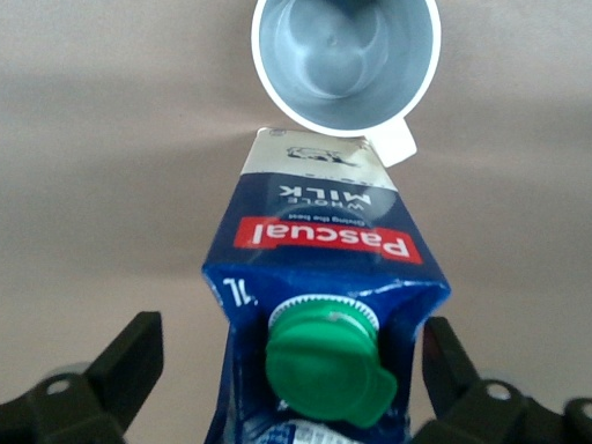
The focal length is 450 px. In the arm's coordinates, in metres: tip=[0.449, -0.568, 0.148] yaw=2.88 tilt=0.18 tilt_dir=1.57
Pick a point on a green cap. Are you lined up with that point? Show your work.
Green cap: pixel (324, 369)
Where the gripper would land: (293, 340)
Gap right in the picture ≈ 0.010 m
Gap up in the picture ≈ 0.022 m, after correcting for the viewing angle (in raw pixels, the point is below the landing spot)
Picture right, in the arm's axes = (cos(yaw), sin(yaw)) = (cos(2.88), sin(2.88)) = (-0.966, 0.259)
Picture up, in the arm's axes = (-sin(yaw), cos(yaw)) = (-0.259, -0.966)
Move = gap right × picture right + gap up × picture up = 0.010 × (-0.966, 0.259) + 0.022 × (-0.259, -0.966) = (-0.015, -0.019) m
Target = tip + move = (0.449, -0.568) + (-0.015, -0.019) = (0.434, -0.587) m
Distance to move = √((-0.015)² + (-0.019)²) = 0.024 m
Lined up (within 0.02 m)? 0.024 ≥ 0.02, so no
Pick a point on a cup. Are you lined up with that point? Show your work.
Cup: pixel (347, 24)
Where the gripper would land: (293, 340)
Gap right in the picture ≈ 0.036 m
Gap up in the picture ≈ 0.118 m
Picture right, in the arm's axes = (cos(yaw), sin(yaw)) = (cos(2.88), sin(2.88)) = (-0.966, 0.259)
Picture up, in the arm's axes = (-sin(yaw), cos(yaw)) = (-0.259, -0.966)
Move = gap right × picture right + gap up × picture up = 0.036 × (-0.966, 0.259) + 0.118 × (-0.259, -0.966) = (-0.065, -0.105) m
Target = tip + move = (0.449, -0.568) + (-0.065, -0.105) = (0.384, -0.673) m
Distance to move = √((-0.065)² + (-0.105)²) = 0.123 m
Lined up (within 0.02 m)? 0.123 ≥ 0.02, so no
